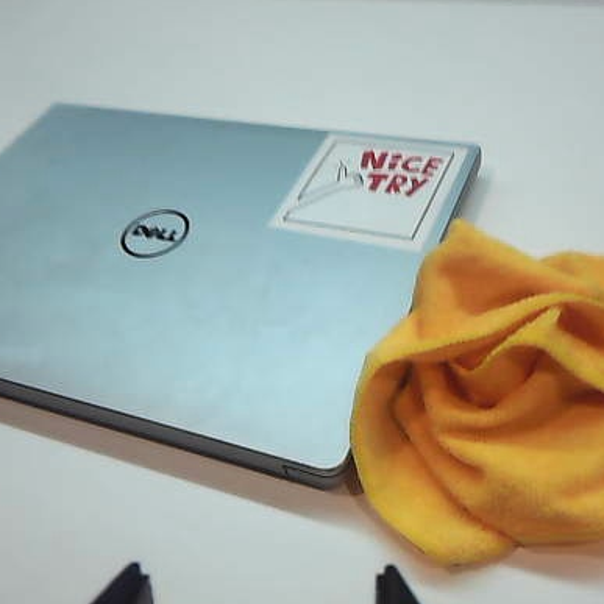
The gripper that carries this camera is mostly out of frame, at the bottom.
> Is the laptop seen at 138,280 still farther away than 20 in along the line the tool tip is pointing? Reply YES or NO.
NO
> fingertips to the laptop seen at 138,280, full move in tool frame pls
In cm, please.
10 to the left, 10 down and 27 forward
